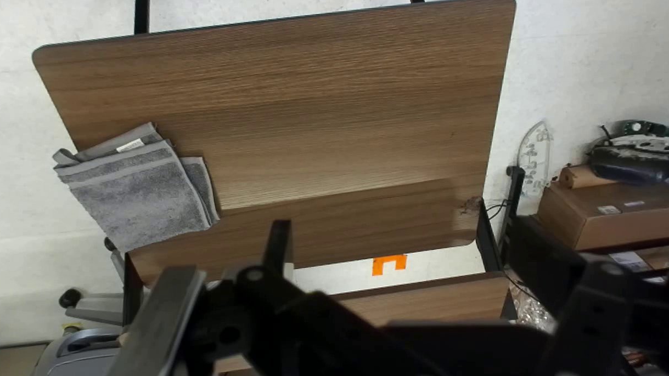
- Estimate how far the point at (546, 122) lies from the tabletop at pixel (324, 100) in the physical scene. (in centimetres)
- My estimate is 97.1 centimetres.
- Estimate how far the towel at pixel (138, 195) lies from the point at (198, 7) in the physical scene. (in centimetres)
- My estimate is 64.2 centimetres.
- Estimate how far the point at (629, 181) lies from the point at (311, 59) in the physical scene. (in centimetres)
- My estimate is 123.8 centimetres.
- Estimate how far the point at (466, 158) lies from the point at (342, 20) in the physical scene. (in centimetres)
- My estimate is 28.9 centimetres.
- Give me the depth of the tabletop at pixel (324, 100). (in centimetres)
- Around 55.4 centimetres.
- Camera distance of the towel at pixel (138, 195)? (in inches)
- Approximately 23.1 inches.
